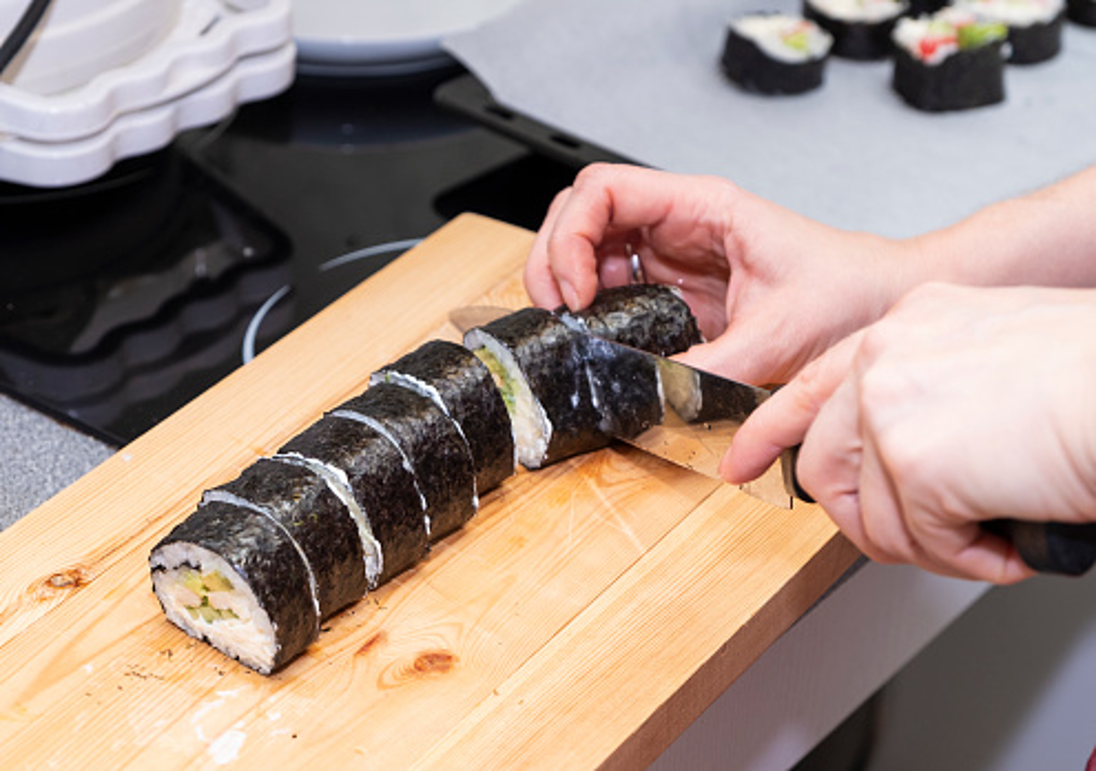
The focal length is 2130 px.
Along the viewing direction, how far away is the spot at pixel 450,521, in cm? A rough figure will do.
67 cm, roughly.
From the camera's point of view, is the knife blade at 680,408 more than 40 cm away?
yep
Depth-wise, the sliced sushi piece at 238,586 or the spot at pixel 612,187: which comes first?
The sliced sushi piece at 238,586, by the look of it.
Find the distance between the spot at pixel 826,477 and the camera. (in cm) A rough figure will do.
The depth is 58 cm.
